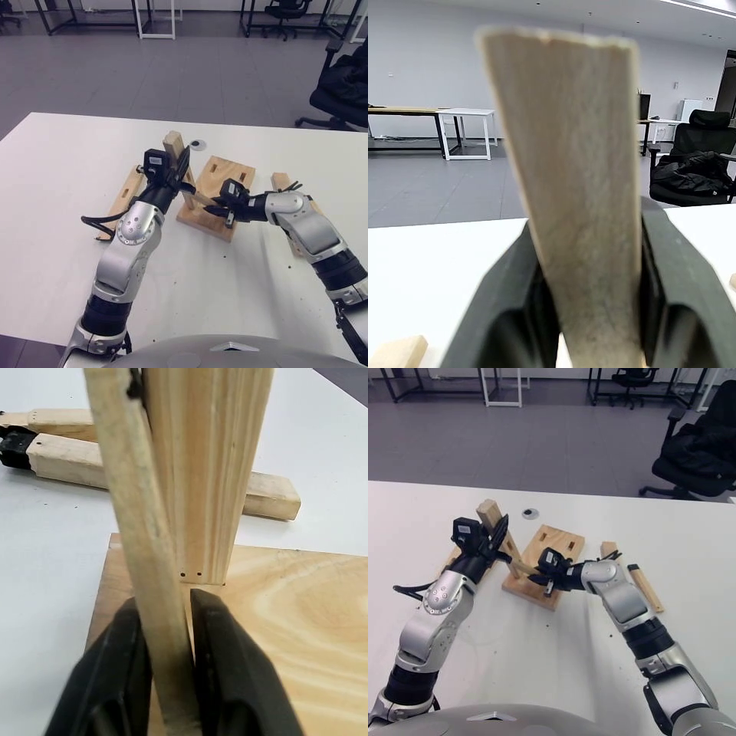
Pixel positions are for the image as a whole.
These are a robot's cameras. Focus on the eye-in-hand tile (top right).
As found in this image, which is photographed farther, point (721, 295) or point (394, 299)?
point (394, 299)

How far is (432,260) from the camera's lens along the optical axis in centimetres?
36.3

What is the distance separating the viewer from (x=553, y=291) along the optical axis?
60mm

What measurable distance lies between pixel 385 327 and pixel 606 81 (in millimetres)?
330

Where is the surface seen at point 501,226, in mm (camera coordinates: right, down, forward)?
(-95, 82, 455)

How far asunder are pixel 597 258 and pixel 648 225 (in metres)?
0.018

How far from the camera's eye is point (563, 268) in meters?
0.058

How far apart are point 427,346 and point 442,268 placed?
123 millimetres

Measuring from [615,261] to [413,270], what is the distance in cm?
36.7

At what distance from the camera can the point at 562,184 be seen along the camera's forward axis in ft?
0.174

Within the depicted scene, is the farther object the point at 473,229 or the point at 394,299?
the point at 473,229

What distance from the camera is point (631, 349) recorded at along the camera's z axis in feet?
0.203

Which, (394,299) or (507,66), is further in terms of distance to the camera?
(394,299)

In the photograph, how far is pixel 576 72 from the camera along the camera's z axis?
1.80 inches

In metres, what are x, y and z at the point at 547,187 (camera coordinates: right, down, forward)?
(-0.001, 0.001, 0.054)

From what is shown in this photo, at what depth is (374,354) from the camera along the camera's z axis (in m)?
0.226

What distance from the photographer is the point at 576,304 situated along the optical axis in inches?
2.35
